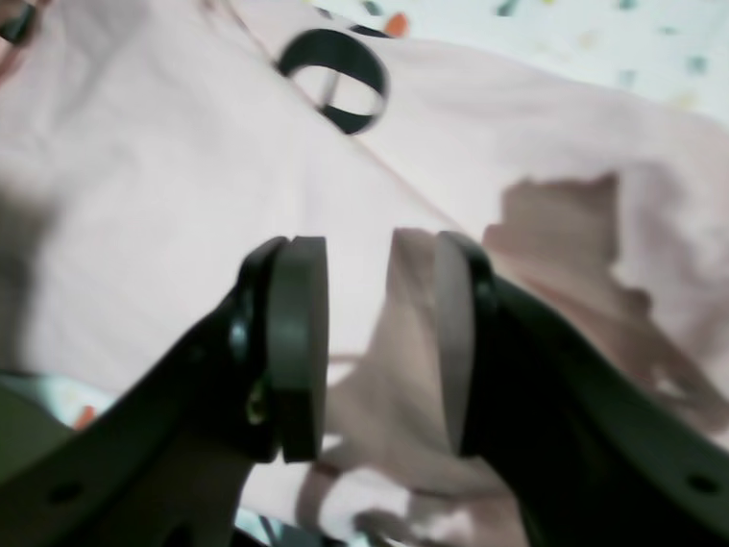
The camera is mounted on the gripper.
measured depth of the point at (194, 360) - 0.079 m
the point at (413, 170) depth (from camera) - 0.235 m
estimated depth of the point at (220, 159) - 0.248 m
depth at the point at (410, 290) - 0.226 m
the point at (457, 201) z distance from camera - 0.231 m
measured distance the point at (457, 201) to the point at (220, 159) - 0.111 m
